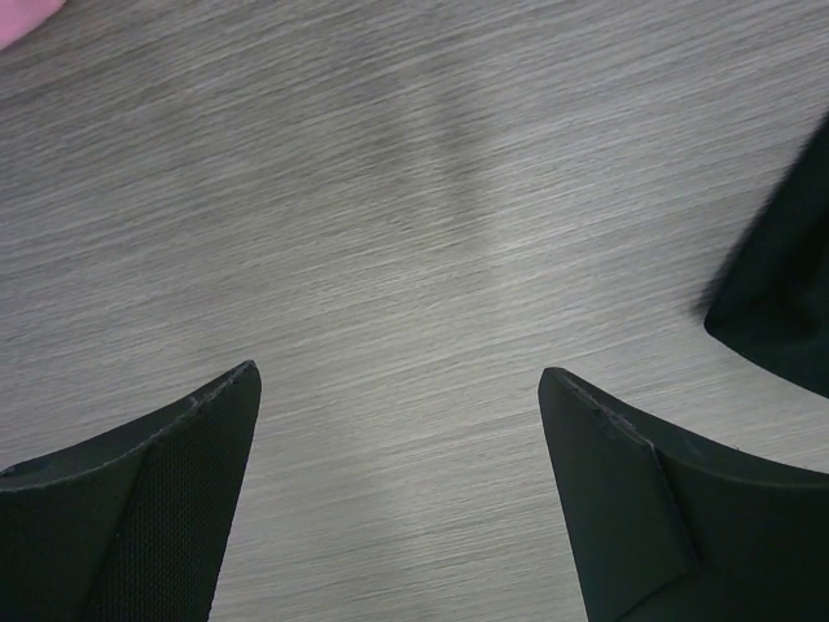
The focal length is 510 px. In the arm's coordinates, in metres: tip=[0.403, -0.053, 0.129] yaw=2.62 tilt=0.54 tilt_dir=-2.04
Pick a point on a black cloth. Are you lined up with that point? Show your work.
Black cloth: at (770, 310)
Spot straight below the gripper: (413, 275)
Offset right in the image ≈ 0.182 m
Offset up in the image ≈ -0.016 m
Image right, in the arm's axes = (cos(yaw), sin(yaw)) = (cos(2.62), sin(2.62)) = (-0.867, 0.498)
Image up, in the arm's axes = (-sin(yaw), cos(yaw)) = (-0.498, -0.867)
Move = offset right · image right + offset up · image up = 0.182 · (-0.867, 0.498) + (-0.016) · (-0.498, -0.867) = (-0.150, 0.105) m
Target = tip + move = (0.403, -0.053) + (-0.150, 0.105) = (0.253, 0.052) m
Length of the move = √((-0.150)² + 0.105²) = 0.183 m
Lined up (within 0.02 m)? 0.183 ≥ 0.02, so no
